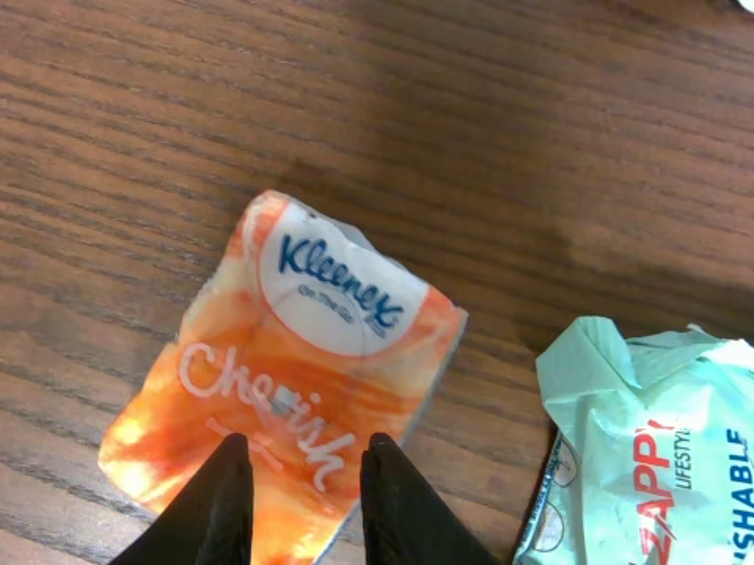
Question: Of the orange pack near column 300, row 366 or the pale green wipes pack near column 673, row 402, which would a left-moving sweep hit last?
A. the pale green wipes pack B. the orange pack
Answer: B. the orange pack

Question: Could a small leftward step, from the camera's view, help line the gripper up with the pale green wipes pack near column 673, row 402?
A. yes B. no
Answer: B. no

